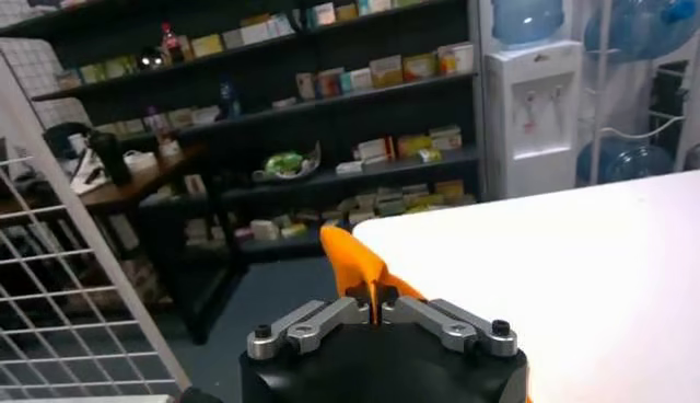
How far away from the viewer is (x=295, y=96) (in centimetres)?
193.6

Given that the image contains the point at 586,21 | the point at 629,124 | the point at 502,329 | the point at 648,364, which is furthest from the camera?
the point at 629,124

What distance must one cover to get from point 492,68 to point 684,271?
132.0 cm

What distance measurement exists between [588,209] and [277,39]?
4.515 feet

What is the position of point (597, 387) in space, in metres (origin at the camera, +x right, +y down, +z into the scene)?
(0.221, 0.165, 0.322)

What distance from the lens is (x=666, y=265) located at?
0.425 meters

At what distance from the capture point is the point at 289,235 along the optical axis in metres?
2.068

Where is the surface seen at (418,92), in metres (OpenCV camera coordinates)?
(0.333, -0.572, 1.836)

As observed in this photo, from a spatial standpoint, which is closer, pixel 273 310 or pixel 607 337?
pixel 607 337

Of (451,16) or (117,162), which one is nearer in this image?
(117,162)

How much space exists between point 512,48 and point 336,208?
118.5cm

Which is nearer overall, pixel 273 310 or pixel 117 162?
pixel 117 162

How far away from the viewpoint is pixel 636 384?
1.037ft

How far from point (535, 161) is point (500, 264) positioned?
1274mm

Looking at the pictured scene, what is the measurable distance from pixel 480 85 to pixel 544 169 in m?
0.486

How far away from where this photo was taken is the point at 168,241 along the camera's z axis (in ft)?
7.455

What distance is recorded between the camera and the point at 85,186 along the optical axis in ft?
4.712

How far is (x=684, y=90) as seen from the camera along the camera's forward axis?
1474mm

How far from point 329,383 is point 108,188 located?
5.165 feet

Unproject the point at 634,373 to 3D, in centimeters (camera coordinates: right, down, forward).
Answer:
(25.7, 15.4, 32.4)

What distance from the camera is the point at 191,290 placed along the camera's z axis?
197.3cm

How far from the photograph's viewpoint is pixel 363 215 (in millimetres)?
1990

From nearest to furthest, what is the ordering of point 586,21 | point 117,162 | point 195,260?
point 117,162 → point 586,21 → point 195,260
